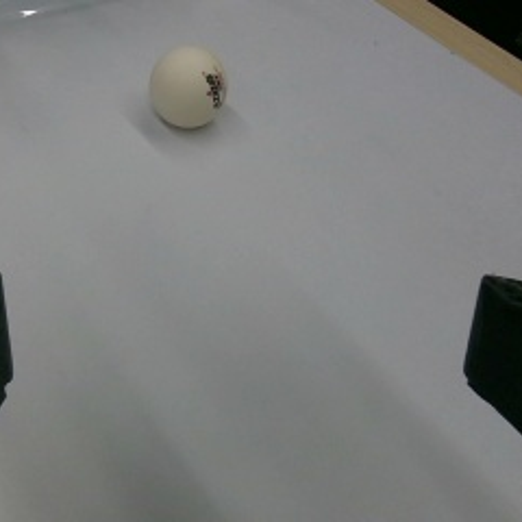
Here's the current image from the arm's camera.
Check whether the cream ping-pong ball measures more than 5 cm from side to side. Nope
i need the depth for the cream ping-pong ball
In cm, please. 22.3 cm
